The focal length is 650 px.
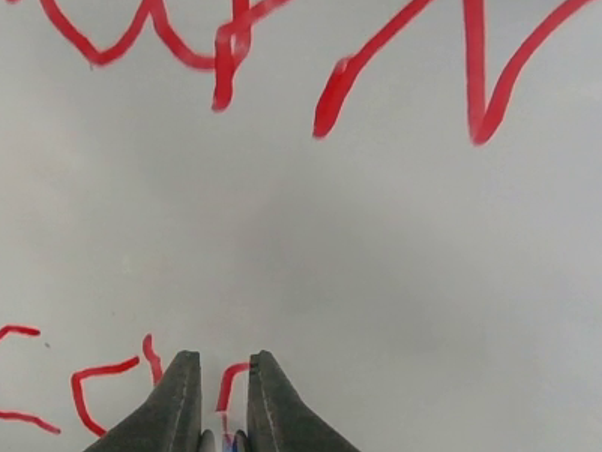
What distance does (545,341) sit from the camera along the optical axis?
14.7 centimetres

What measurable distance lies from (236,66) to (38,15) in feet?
0.15

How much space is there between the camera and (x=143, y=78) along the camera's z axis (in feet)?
0.46

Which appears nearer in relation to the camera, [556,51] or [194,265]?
[556,51]

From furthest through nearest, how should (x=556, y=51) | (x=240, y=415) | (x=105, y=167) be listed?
(x=240, y=415), (x=105, y=167), (x=556, y=51)

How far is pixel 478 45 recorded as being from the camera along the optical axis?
0.12 metres

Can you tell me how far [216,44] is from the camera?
0.438ft

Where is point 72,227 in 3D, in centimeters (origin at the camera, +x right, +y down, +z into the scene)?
(-5.8, 0.0, 16.0)

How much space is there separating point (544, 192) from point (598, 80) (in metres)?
0.02

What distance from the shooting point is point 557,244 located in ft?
0.45

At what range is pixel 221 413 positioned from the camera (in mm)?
178

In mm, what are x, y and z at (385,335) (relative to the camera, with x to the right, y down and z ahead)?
(19, 26, 155)

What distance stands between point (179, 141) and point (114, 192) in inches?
0.88

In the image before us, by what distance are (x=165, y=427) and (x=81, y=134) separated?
0.08 meters

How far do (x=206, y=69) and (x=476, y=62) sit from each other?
0.05 m

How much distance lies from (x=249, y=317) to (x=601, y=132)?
0.09m

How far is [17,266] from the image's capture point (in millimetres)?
169

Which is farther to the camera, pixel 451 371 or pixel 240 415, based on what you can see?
pixel 240 415

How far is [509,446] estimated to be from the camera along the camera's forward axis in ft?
0.53

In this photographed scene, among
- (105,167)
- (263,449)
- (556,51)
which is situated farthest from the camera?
(105,167)

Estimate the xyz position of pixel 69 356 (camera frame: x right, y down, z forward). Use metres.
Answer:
(-0.067, 0.038, 0.180)

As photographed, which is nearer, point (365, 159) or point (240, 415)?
point (365, 159)

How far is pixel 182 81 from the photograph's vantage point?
0.14 meters
